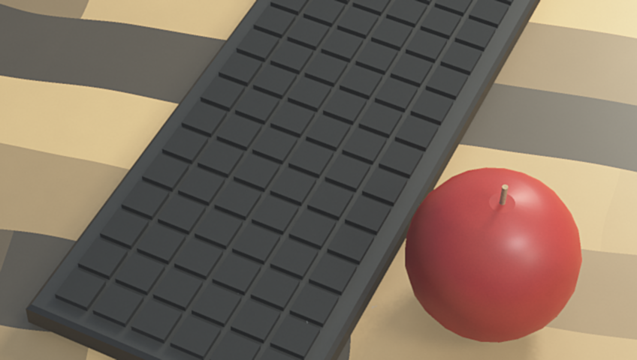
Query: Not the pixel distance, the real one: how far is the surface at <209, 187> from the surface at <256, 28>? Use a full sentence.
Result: From the surface at <209, 187> to the surface at <256, 28> it is 11.0 centimetres.
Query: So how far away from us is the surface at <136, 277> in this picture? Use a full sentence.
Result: Seen from the camera, the surface at <136, 277> lies at a depth of 68.0 centimetres.
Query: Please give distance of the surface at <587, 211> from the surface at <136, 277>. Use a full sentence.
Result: The estimated distance from the surface at <136, 277> to the surface at <587, 211> is 21.6 centimetres.
